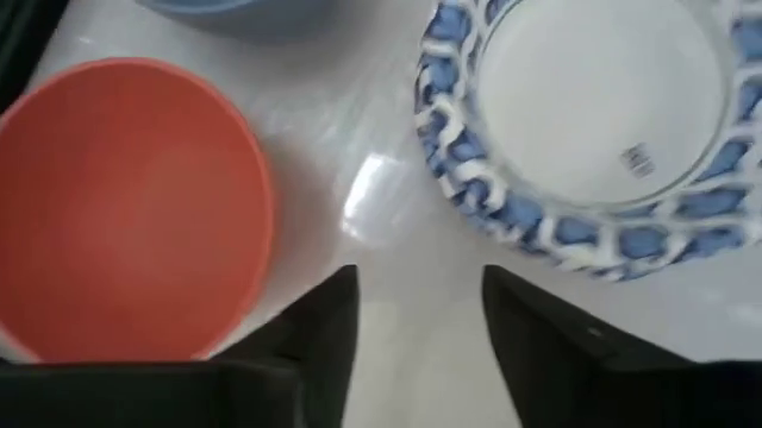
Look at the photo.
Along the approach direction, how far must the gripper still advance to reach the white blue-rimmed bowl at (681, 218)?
Something like 0.087 m.
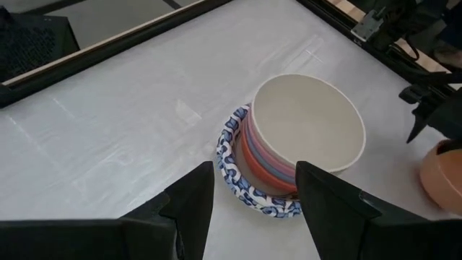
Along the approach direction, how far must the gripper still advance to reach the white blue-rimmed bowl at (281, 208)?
Something like 0.115 m.
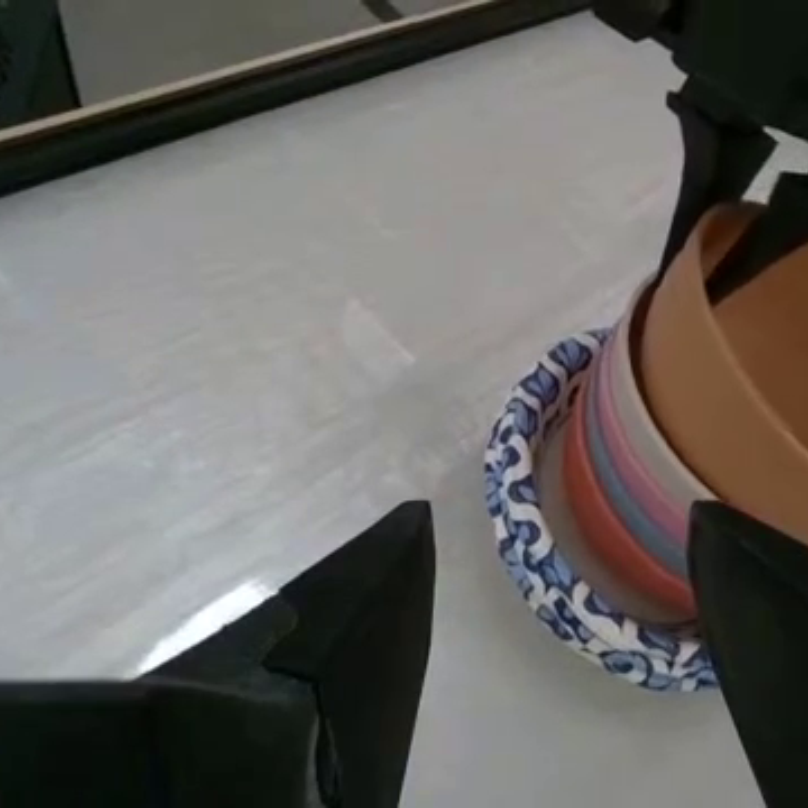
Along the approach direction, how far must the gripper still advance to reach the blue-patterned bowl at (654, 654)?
Something like 0.106 m.
